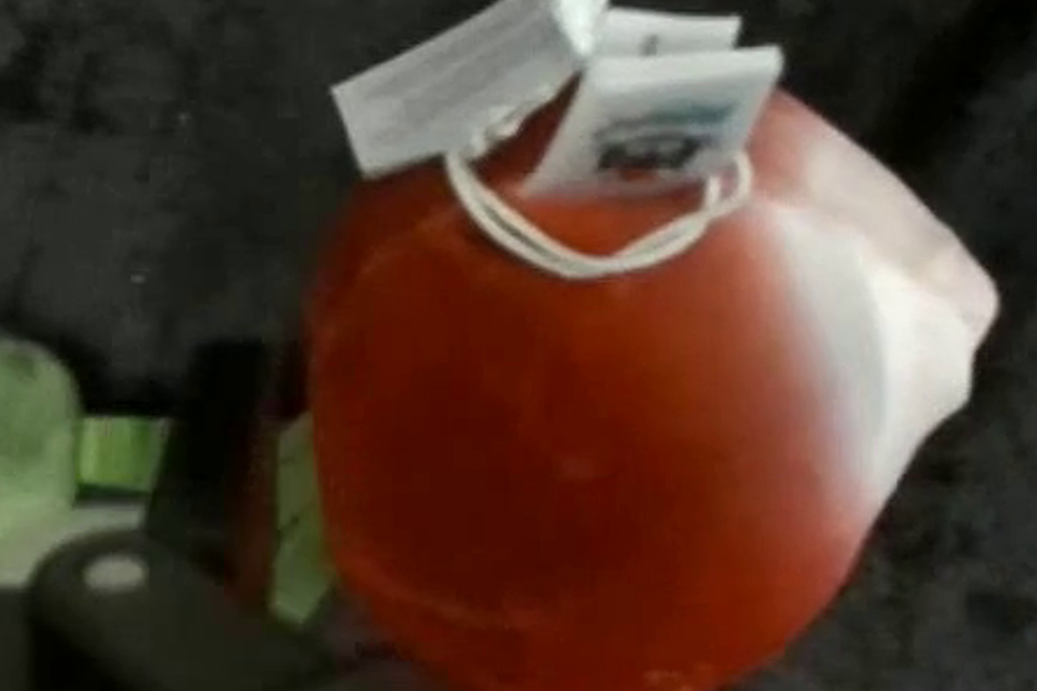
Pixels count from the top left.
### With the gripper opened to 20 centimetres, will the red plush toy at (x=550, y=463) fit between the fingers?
yes

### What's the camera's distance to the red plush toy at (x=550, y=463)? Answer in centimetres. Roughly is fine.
17 centimetres

